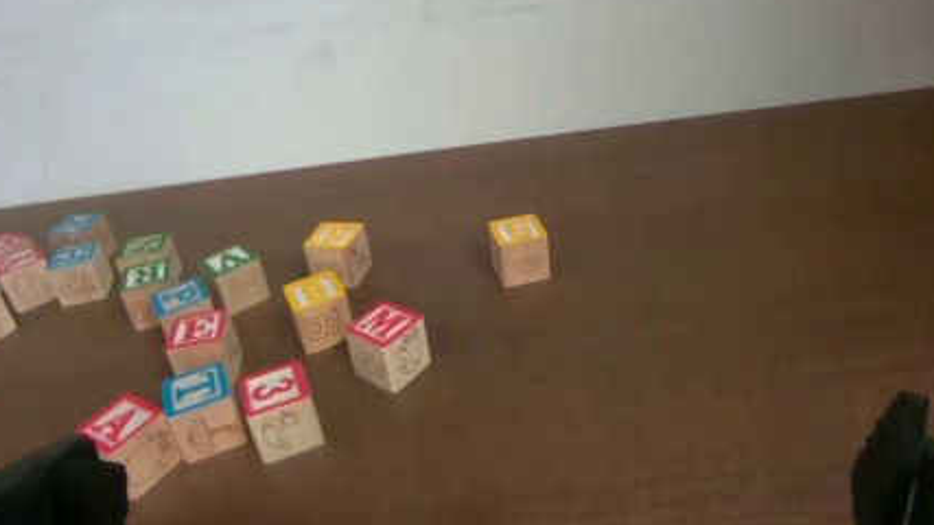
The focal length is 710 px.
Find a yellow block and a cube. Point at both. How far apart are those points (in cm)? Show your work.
Yellow block: at (311, 292), depth ≈ 40.0 cm
Cube: at (204, 416), depth ≈ 32.8 cm
Difference across the image ≈ 6.2 cm
Depth difference = 40.0 − 32.8 = 7.2 cm
Distance = √(difference across the image² + depth difference²) = √(6.2² + 7.2²) = 9.5 cm
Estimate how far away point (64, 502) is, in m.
0.09
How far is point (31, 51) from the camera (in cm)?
57.4
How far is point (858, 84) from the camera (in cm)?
62.0
